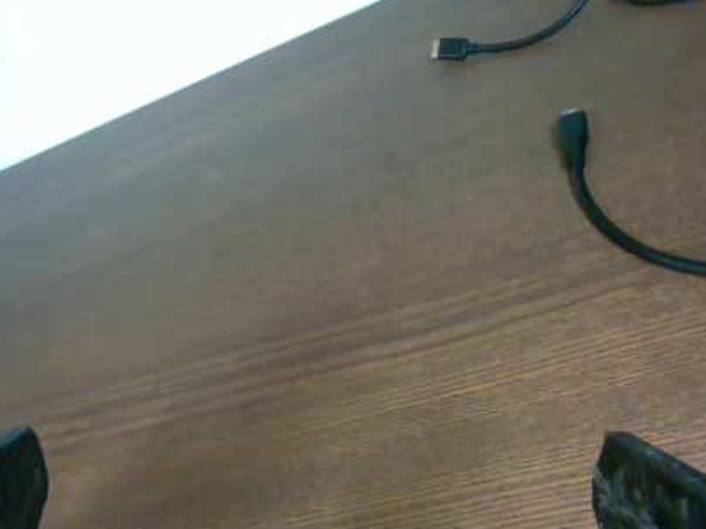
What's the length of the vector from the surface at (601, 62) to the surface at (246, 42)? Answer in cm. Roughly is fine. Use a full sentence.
The Euclidean distance from the surface at (601, 62) to the surface at (246, 42) measures 36 cm.

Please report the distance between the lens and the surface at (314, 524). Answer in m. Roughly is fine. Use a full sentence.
The depth of the surface at (314, 524) is 0.24 m.

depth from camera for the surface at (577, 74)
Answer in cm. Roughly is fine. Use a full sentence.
The camera sees the surface at (577, 74) at a depth of 37 cm.

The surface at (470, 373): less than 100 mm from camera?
nope

